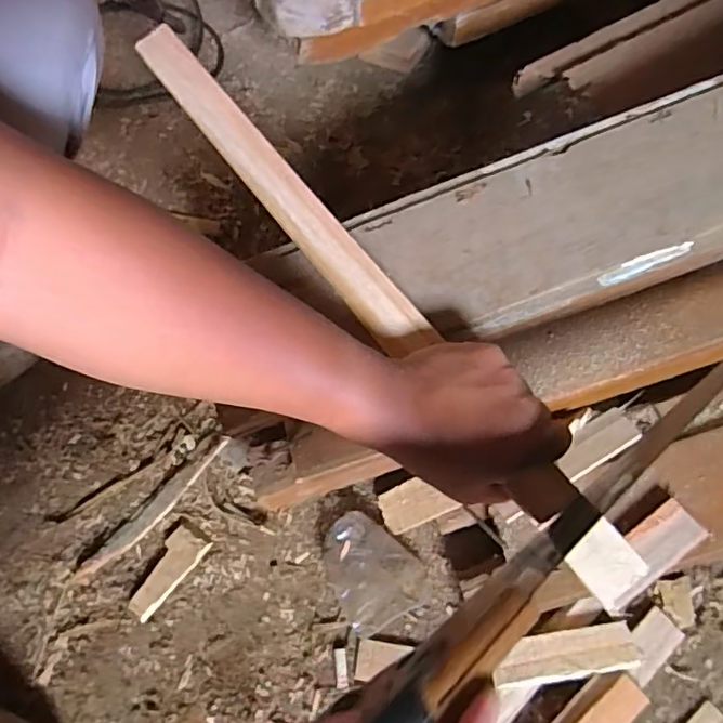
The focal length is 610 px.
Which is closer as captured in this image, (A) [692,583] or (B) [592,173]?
(B) [592,173]

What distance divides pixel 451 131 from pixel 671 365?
461 mm

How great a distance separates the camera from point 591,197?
1.527 ft

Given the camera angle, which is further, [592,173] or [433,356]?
[592,173]

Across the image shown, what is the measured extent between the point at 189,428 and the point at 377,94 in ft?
1.742

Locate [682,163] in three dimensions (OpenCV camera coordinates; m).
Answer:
(0.242, -0.149, 0.456)

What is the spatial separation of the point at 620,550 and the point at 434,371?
166 mm

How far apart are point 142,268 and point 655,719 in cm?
51.8

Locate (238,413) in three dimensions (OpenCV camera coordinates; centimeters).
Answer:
(-9.5, 4.0, 46.7)

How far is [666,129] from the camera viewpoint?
18.49 inches

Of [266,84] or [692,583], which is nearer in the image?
[692,583]

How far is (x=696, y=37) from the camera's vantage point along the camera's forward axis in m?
0.576

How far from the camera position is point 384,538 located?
546mm

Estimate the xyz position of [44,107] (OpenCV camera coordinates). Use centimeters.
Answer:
(-18.5, -14.8, 35.4)

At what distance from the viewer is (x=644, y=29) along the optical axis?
59.0 centimetres

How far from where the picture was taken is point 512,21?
2.602 ft

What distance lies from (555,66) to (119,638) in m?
0.652

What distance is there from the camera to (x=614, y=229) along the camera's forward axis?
45.3cm

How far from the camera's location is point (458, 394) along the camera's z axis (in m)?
0.389

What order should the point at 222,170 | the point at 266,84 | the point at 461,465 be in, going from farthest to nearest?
the point at 266,84, the point at 222,170, the point at 461,465

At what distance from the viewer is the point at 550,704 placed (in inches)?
19.54

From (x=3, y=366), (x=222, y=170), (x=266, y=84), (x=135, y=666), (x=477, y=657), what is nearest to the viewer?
(x=477, y=657)

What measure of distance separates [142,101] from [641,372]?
732 mm
